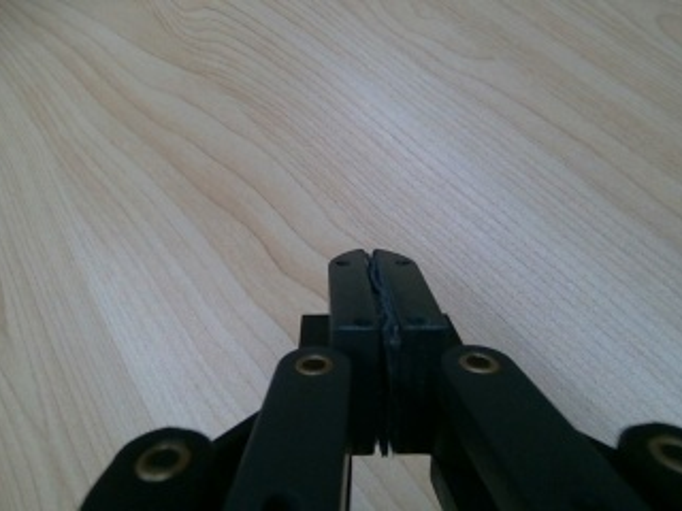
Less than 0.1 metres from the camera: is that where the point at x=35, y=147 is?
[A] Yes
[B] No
B
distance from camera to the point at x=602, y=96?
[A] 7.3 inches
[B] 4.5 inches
A
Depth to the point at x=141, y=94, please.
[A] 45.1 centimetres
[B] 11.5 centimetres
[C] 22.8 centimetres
C
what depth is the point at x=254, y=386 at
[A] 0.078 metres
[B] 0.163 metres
B
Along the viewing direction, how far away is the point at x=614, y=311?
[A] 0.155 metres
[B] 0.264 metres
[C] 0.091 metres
A
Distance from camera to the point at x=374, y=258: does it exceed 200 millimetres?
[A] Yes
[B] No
B
